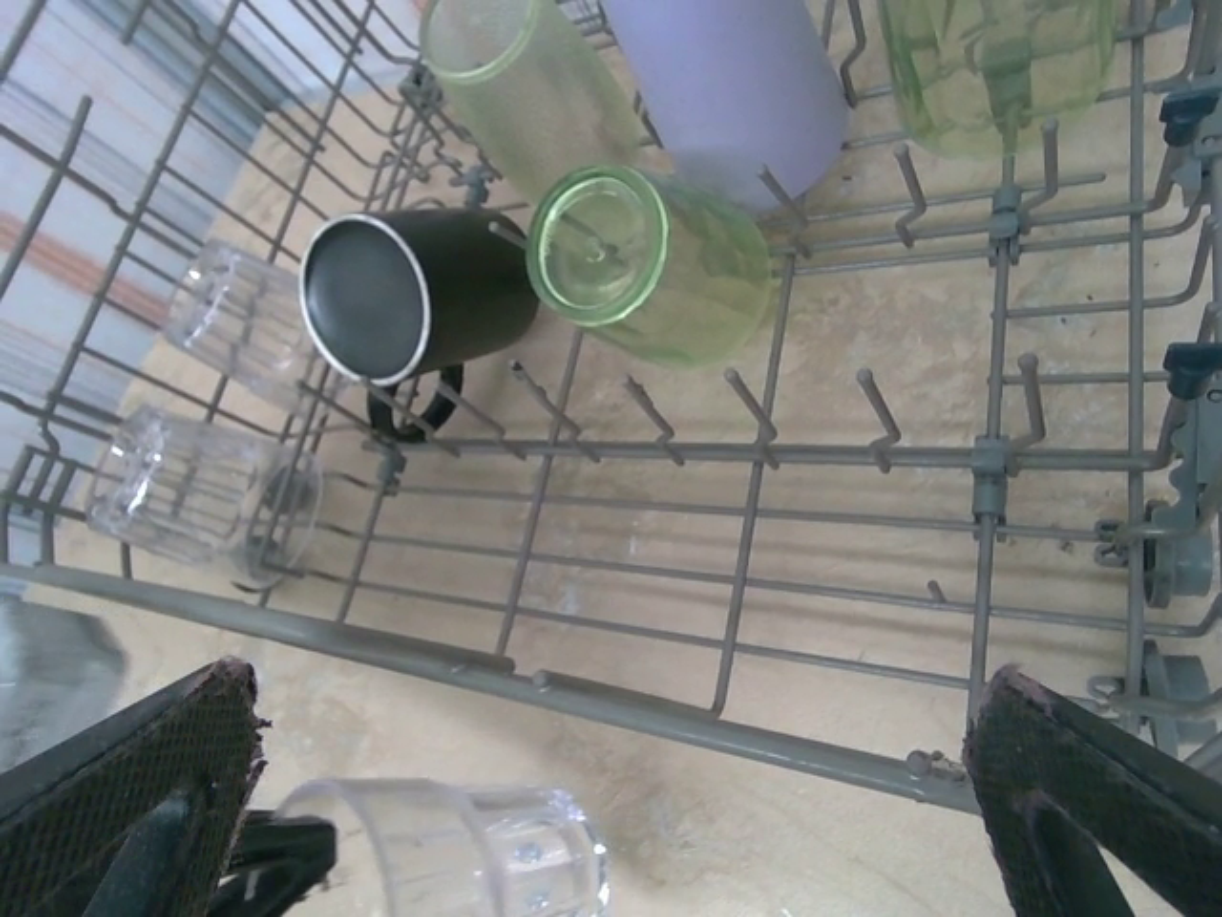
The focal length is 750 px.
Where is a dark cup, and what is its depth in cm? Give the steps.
Location: (409, 291)
Edges: (398, 213), (434, 369)
Apparent span = √((434 − 398)² + (369 − 213)²) = 160 px
Actual span ≈ 7.2 cm
Distance = focal length × actual span ÷ apparent span = 750 × 7.2 ÷ 160 = 33.8 cm
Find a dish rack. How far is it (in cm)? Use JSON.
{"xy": [548, 447], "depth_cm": 40.6}
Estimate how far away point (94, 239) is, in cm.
71.0
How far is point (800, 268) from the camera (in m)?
0.381
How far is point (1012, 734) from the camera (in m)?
0.084
